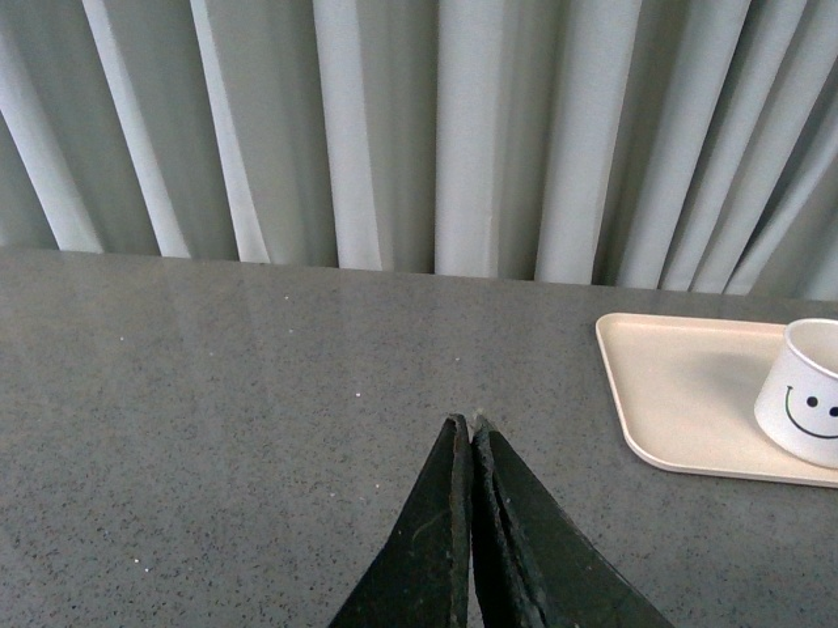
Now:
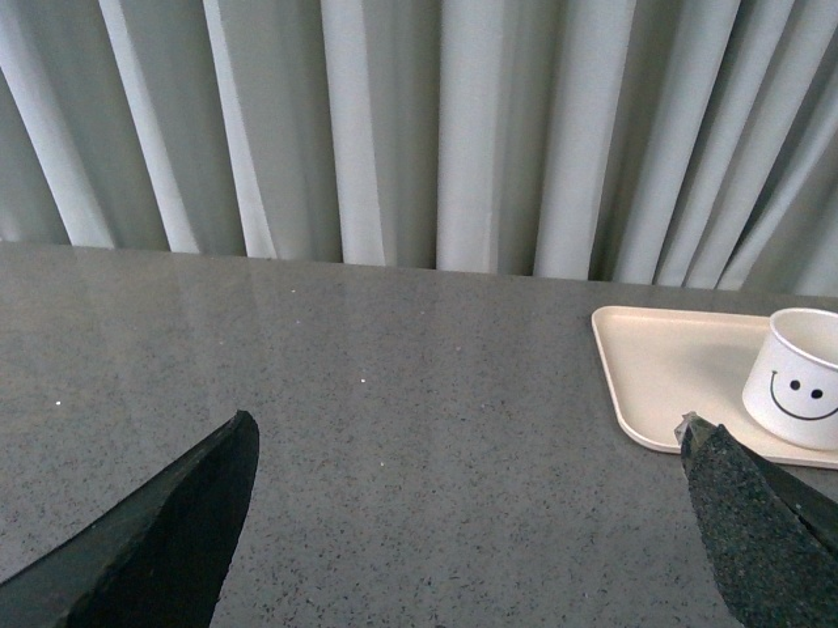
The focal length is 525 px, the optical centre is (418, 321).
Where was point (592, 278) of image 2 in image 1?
[596, 282]
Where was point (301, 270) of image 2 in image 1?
[295, 275]
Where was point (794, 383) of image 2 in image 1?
[811, 400]
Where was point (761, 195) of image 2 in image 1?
[771, 197]
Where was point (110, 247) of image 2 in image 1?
[99, 252]
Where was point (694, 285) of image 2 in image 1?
[701, 290]
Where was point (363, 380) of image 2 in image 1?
[358, 393]
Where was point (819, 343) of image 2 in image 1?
[835, 355]
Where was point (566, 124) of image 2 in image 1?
[569, 124]
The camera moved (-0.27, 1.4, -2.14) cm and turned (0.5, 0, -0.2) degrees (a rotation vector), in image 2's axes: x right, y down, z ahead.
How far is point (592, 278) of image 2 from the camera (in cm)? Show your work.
Same point in image 1: (596, 282)
Lens distortion: small
Corrected for the turn = (596, 282) rotated by (-0.5, 0, 0.2) degrees = (596, 287)
Disparity in y = 287 − 278 = 9 px, too small to triangulate
Depth ≈ 72.7 cm
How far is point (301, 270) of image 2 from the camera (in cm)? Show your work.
Same point in image 1: (295, 275)
Lens distortion: small
Corrected for the turn = (295, 275) rotated by (-0.5, 0, 0.2) degrees = (295, 279)
Disparity in y = 279 − 270 = 9 px, too small to triangulate
Depth ≈ 72.1 cm
